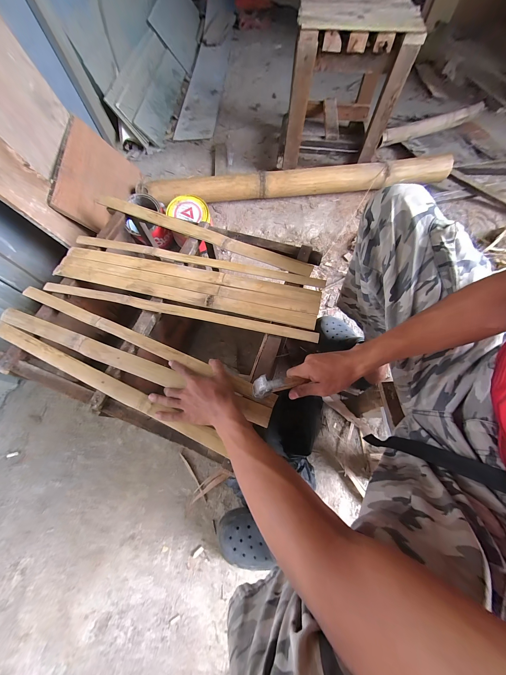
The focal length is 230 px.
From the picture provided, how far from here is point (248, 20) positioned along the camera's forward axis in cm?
161.5

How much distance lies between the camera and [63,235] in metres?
0.726

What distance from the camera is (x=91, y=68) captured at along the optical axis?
1.130 meters

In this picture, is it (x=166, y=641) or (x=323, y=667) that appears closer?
(x=323, y=667)

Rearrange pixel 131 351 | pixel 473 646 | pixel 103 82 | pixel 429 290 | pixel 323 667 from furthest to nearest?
pixel 103 82, pixel 131 351, pixel 429 290, pixel 323 667, pixel 473 646

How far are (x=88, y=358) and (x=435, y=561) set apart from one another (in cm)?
63.2

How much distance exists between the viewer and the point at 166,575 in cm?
56.4

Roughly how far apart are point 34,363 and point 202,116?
149.4cm

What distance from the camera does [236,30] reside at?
1.581 meters

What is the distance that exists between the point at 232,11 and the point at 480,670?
277.7 centimetres

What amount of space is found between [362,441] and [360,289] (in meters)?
0.439

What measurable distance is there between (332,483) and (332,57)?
4.315 feet

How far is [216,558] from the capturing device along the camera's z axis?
57.4cm

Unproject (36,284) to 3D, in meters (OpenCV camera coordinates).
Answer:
(-0.790, -0.194, 0.837)

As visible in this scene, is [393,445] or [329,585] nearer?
[329,585]

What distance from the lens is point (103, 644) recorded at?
52.5 cm

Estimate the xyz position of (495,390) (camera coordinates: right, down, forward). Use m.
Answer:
(0.291, 0.064, 0.274)

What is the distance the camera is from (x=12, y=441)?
717 mm

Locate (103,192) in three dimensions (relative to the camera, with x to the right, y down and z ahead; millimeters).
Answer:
(-564, -550, 866)

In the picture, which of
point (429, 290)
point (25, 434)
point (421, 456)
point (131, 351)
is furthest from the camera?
point (25, 434)

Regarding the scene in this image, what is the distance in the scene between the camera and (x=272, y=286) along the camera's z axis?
0.539m

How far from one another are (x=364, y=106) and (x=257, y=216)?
74.8cm

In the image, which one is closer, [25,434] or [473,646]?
[473,646]
